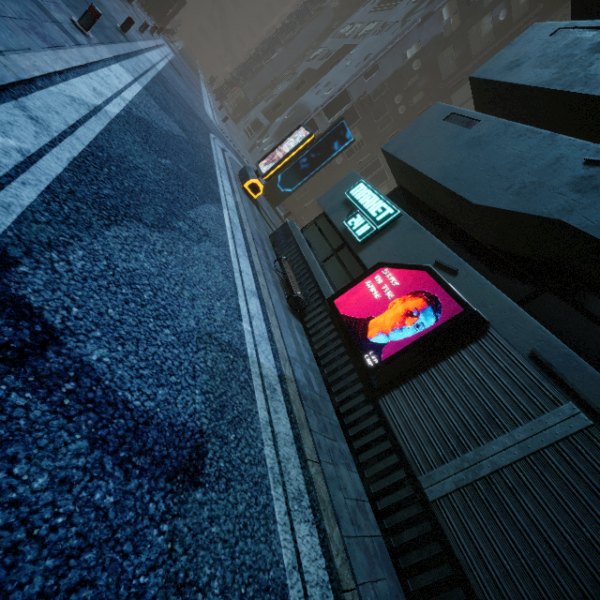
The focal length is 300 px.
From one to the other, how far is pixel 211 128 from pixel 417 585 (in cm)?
1775

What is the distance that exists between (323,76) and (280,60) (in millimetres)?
12061

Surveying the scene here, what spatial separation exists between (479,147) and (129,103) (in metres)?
7.98

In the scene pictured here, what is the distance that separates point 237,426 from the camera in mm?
3107

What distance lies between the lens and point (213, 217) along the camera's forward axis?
668cm

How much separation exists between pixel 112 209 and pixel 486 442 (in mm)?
5627

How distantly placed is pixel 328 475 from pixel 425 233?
16.9 ft

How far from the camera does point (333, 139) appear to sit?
50.3 feet

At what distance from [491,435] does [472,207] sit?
4.60 meters

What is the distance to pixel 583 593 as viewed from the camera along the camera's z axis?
9.75 ft

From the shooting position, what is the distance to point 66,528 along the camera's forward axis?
153cm

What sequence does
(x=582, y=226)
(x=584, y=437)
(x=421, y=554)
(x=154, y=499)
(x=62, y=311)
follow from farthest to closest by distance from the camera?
1. (x=582, y=226)
2. (x=421, y=554)
3. (x=584, y=437)
4. (x=62, y=311)
5. (x=154, y=499)

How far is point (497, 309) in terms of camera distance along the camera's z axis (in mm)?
4875

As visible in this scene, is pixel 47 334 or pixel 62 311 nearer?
pixel 47 334

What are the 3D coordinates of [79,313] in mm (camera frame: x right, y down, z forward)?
(-1732, 107, 2354)

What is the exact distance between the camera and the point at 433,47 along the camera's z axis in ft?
70.1

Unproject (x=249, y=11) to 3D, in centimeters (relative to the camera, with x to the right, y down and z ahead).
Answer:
(-1104, -6348, 6606)

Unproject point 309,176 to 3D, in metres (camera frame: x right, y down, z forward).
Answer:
(0.53, -6.66, 16.22)

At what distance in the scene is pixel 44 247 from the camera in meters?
2.46

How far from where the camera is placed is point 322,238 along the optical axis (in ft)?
30.2

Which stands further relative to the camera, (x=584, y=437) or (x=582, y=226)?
(x=582, y=226)

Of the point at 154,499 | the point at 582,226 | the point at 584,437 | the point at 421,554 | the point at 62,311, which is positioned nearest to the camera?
the point at 154,499
